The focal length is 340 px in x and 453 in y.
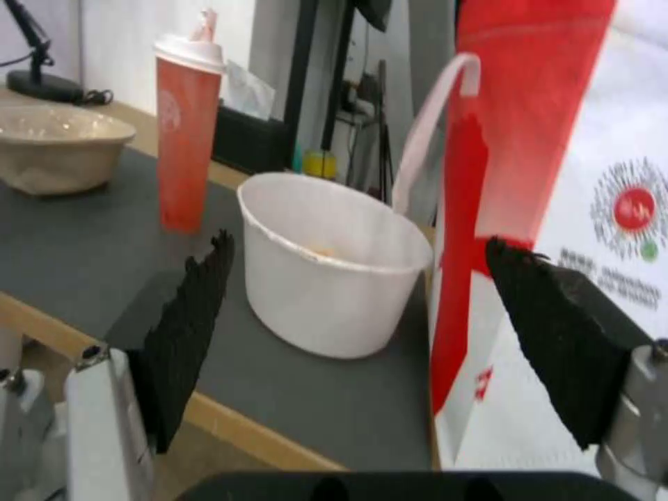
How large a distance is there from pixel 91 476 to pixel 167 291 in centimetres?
4.2

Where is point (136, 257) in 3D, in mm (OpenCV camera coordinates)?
(-246, 7, 417)

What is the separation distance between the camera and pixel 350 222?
50.7 cm

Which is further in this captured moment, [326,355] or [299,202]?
[299,202]

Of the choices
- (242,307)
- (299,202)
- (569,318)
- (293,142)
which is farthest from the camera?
(293,142)

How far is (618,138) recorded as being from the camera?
0.577ft

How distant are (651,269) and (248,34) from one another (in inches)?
35.25

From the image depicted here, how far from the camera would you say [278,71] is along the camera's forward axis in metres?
1.03

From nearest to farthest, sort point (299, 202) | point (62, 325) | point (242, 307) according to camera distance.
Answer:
point (62, 325), point (242, 307), point (299, 202)

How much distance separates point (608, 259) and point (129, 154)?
709 mm

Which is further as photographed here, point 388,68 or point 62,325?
point 388,68

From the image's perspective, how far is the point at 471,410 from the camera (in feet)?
0.82

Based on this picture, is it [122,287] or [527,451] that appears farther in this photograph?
[122,287]

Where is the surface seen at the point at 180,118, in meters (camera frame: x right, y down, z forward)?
(-0.192, -0.123, 0.420)

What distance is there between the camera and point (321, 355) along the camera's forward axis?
375 mm

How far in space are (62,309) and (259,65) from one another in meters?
0.75

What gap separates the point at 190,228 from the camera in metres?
0.49

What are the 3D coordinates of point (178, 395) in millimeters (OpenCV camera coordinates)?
(-43, 30, 92)

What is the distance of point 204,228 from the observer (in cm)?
51.2

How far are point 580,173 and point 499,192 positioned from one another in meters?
0.04

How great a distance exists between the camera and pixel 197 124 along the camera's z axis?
432 mm

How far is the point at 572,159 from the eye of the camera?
186 millimetres
